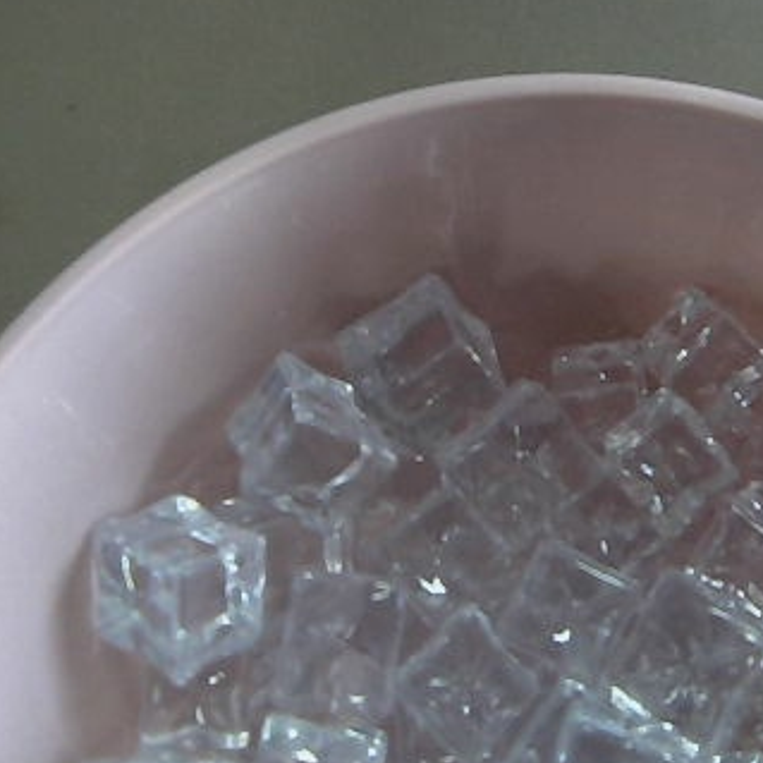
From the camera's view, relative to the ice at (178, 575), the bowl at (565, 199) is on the right.
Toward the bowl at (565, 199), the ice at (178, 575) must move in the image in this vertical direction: up.
